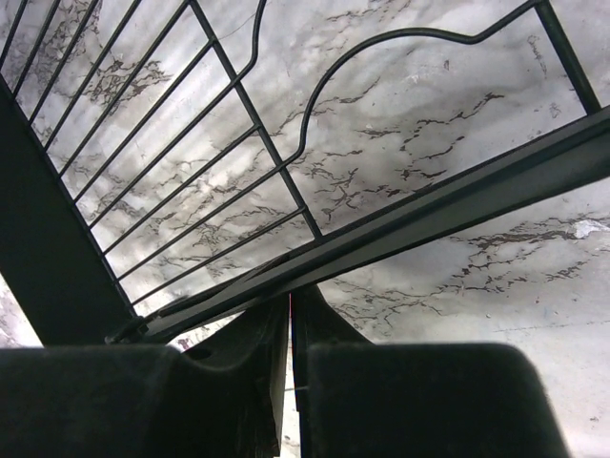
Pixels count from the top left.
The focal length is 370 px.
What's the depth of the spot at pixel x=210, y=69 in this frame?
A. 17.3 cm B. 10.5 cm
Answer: A
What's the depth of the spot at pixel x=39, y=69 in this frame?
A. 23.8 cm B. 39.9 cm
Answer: A
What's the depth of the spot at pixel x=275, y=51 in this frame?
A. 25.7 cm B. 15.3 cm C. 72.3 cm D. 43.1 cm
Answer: B
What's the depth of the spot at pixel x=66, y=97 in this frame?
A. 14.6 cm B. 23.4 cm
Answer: B
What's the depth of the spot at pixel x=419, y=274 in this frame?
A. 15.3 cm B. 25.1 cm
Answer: A
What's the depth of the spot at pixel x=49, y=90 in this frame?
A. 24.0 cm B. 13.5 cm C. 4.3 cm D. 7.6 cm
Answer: A
